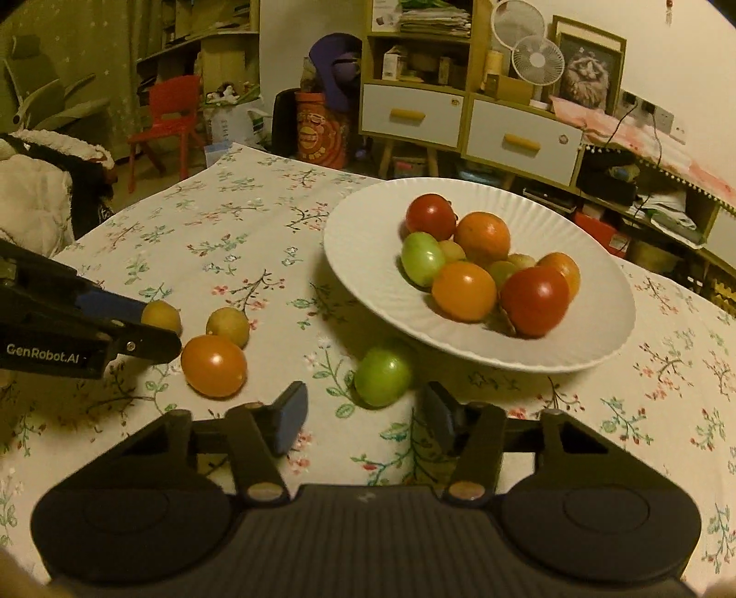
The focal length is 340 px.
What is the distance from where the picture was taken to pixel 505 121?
879 millimetres

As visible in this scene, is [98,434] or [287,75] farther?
[287,75]

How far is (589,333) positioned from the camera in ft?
0.54

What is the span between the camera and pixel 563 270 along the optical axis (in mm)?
179

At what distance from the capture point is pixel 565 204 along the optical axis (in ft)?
3.09

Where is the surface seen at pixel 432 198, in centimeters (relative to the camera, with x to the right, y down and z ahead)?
(4.6, -7.9, 22.4)

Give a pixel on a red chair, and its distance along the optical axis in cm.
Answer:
(166,115), 127.7 cm

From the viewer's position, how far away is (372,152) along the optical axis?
4.156 ft

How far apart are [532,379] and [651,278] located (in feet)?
0.76

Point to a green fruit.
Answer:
(383, 376)

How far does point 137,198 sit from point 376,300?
4.991 feet

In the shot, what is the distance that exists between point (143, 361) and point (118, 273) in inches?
4.55

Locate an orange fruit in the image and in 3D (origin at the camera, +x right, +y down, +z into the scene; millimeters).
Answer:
[213,366], at (-71, 25, 148)

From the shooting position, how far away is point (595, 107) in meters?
0.86

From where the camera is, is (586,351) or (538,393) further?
(538,393)

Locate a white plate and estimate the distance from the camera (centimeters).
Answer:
(359, 258), 19.8 centimeters

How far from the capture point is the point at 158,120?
1.26 m

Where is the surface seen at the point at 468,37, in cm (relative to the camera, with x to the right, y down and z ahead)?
(31.6, -84.8, 76.0)

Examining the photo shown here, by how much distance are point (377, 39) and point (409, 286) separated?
47.31 inches

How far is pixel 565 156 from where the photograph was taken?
842 millimetres

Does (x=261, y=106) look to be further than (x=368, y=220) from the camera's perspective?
Yes
